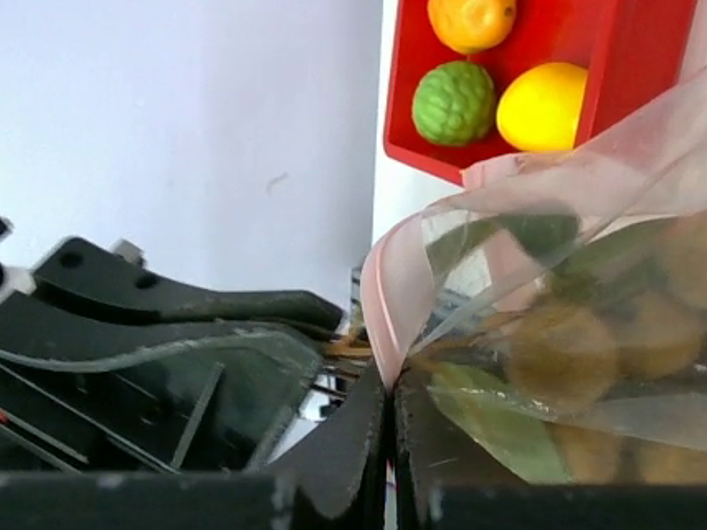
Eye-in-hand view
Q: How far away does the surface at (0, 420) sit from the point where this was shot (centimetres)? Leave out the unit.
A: 21.1
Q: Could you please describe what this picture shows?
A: A dark gripper holds the pink-trimmed edge of a clear bag containing round brownish items and green leaves, next to a red container of fruit-like objects on a white surface.
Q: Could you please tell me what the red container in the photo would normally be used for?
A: It is normally used for holding or storing items.
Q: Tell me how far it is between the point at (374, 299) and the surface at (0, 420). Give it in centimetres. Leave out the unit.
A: 14.0
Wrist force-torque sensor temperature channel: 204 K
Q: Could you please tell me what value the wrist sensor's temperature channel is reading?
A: 204 K
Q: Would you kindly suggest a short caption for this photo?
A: Robot gripper holding a clear bag
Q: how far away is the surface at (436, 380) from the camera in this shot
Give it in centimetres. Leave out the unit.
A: 14.1
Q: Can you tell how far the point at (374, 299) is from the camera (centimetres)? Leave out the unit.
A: 15.1
